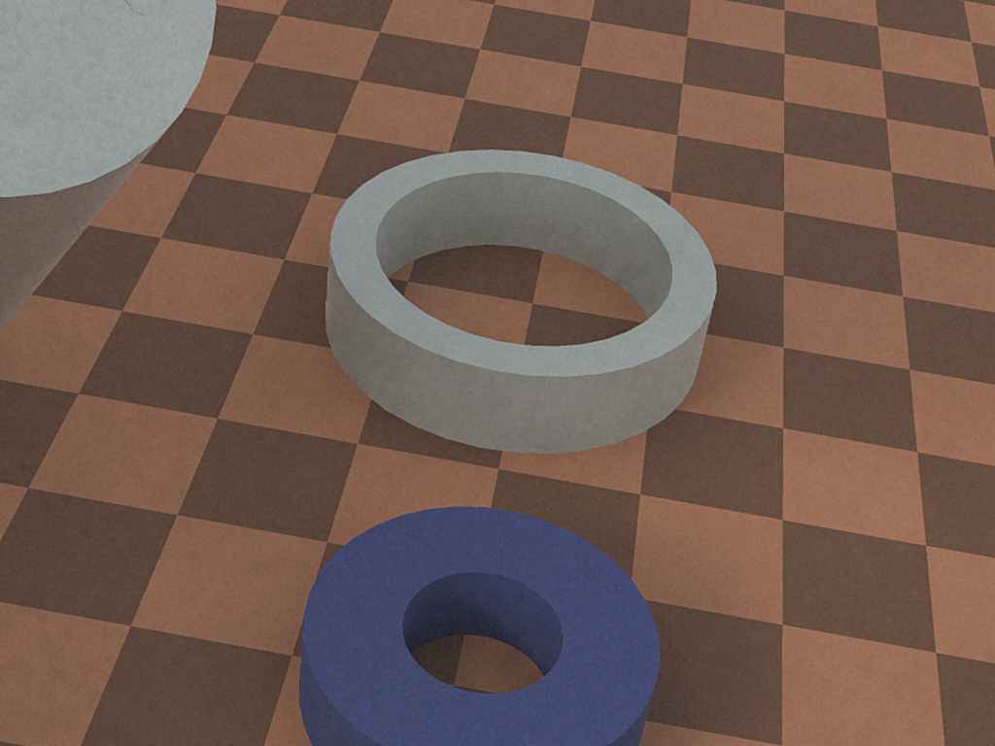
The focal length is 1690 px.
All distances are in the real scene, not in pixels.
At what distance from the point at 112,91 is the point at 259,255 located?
8.72 inches

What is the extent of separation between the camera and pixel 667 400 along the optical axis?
0.417 metres

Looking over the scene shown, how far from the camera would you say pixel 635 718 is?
320 millimetres

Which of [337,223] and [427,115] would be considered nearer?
[337,223]

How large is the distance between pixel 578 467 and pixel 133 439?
0.105m

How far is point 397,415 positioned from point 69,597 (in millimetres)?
94

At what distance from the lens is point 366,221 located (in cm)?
43.1

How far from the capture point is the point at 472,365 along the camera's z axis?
1.280 ft

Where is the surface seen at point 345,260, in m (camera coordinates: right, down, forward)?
(-0.038, -0.028, 0.416)

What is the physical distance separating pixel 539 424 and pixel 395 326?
0.041 metres

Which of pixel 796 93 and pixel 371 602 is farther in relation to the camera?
pixel 796 93

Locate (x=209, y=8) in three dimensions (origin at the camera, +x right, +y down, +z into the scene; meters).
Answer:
(-0.042, -0.053, 0.243)

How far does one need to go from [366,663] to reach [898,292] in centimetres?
22.1

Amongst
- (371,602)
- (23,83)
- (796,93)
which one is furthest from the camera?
(796,93)

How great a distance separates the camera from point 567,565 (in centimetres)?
35.0

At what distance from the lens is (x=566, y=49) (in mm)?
567

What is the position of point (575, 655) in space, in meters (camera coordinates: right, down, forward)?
(0.015, 0.055, 0.331)

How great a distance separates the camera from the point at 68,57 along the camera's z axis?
23.2cm

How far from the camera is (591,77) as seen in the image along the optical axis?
554mm

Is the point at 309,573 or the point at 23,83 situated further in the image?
the point at 309,573

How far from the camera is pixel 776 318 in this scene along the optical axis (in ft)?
1.511

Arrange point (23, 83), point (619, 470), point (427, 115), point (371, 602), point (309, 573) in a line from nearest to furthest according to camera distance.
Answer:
point (23, 83)
point (371, 602)
point (309, 573)
point (619, 470)
point (427, 115)

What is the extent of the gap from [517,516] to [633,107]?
21.9cm
